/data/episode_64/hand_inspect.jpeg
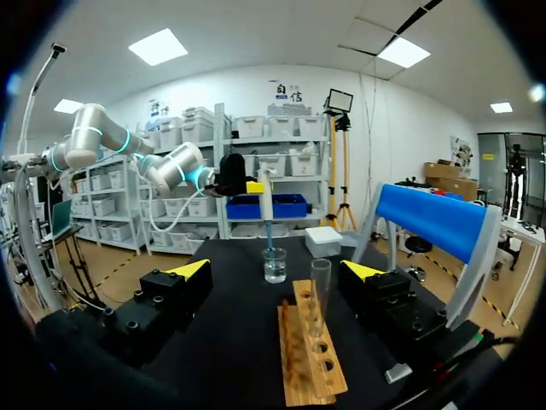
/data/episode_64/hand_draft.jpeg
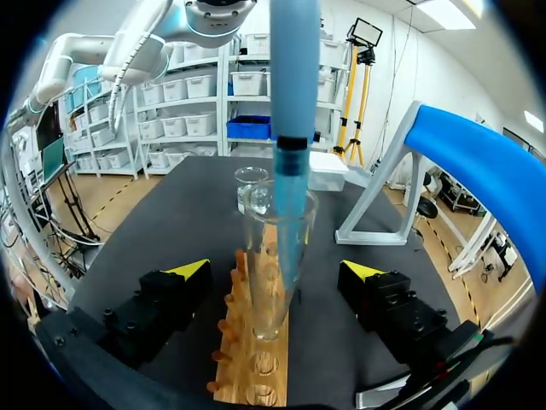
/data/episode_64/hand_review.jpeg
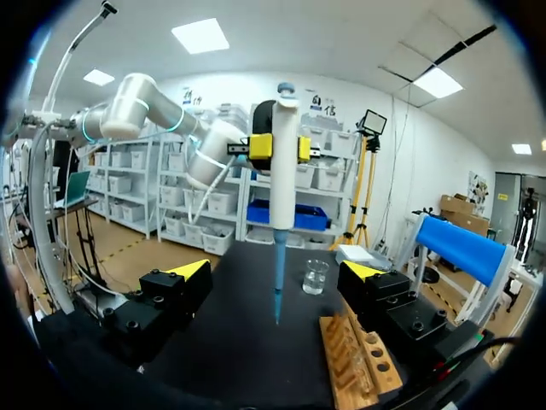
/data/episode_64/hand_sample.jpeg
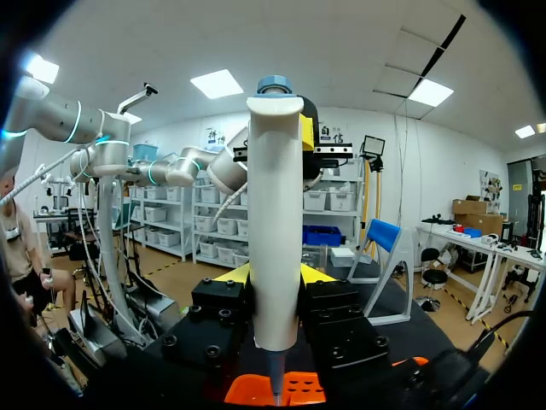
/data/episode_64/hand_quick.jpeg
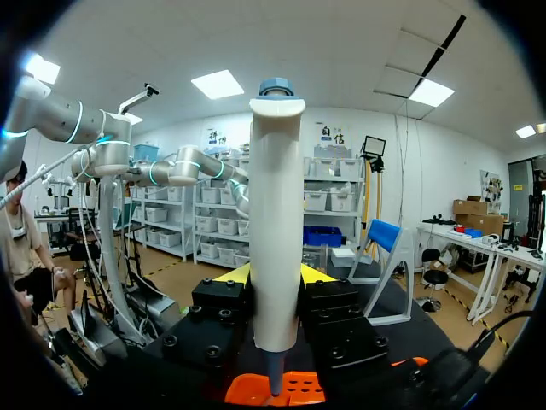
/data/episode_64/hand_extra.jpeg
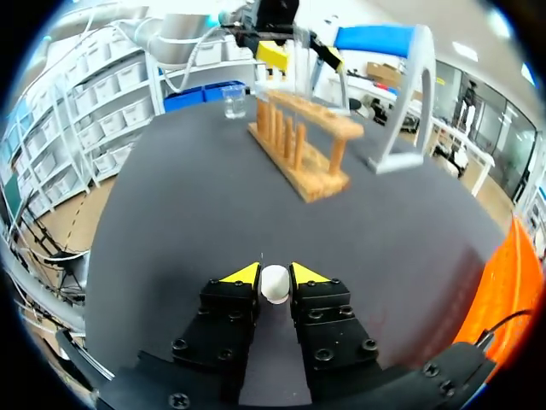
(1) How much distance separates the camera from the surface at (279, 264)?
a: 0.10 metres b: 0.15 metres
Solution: b
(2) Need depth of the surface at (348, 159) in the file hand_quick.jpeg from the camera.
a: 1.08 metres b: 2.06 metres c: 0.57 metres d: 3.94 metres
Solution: b
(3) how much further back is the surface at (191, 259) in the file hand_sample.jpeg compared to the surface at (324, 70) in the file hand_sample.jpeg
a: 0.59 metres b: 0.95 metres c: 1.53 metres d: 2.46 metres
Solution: b
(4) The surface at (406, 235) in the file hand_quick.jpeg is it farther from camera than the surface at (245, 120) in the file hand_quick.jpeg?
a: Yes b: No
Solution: b
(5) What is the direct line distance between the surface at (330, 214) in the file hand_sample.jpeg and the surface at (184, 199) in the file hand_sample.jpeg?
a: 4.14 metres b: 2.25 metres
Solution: b
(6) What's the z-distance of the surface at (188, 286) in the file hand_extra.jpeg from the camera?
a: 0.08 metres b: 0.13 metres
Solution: b
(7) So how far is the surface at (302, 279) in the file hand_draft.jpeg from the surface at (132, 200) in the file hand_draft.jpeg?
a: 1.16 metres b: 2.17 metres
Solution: b
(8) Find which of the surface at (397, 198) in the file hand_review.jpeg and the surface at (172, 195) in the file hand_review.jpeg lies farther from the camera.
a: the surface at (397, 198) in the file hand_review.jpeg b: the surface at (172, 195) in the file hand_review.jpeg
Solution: a
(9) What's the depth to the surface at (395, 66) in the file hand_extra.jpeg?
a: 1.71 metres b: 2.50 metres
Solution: b
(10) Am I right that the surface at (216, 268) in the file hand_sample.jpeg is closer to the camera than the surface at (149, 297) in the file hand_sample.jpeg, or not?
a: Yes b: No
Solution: b
